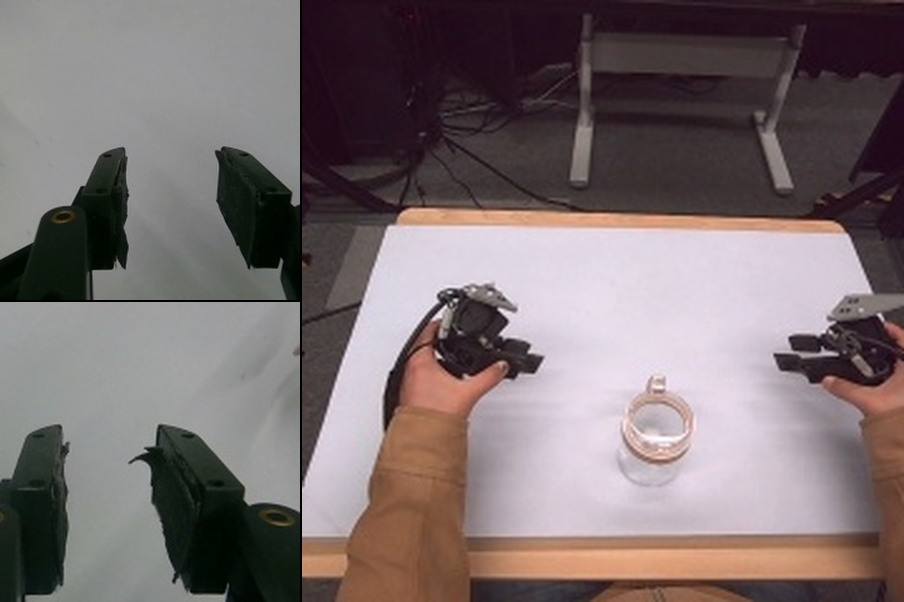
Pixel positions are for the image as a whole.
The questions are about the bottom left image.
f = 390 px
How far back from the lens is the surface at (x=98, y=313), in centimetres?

~21.7 centimetres

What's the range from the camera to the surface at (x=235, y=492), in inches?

~3.2 inches

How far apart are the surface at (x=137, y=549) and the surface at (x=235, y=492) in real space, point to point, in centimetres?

~10.1 centimetres

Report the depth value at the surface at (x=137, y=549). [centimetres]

~17.4 centimetres

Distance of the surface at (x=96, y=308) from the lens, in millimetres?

~218 millimetres

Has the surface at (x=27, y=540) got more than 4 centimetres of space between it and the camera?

yes

